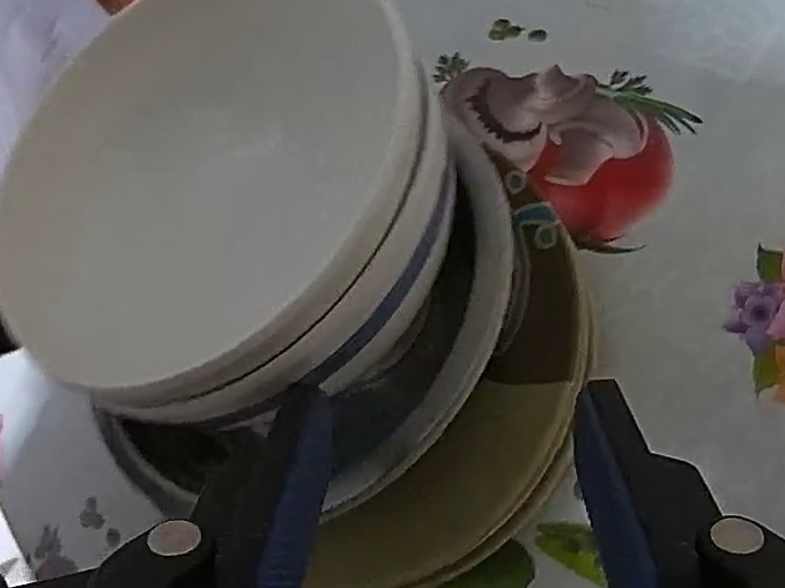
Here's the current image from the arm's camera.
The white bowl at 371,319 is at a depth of 13 cm.
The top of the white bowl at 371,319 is 9 cm above the tabletop.
